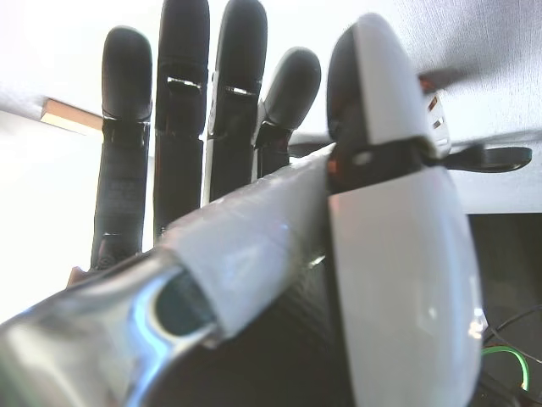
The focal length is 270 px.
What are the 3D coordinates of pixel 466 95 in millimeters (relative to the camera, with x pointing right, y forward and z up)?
(140, 189, 84)

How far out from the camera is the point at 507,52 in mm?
147

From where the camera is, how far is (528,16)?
12.4 cm

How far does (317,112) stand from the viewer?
0.24 meters

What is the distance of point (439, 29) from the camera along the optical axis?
0.14 metres

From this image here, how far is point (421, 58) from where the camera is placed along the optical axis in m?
0.16

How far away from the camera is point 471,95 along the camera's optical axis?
18.9 centimetres

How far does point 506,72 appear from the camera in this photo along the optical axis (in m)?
0.16

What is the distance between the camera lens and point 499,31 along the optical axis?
0.442ft

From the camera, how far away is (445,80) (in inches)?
6.98
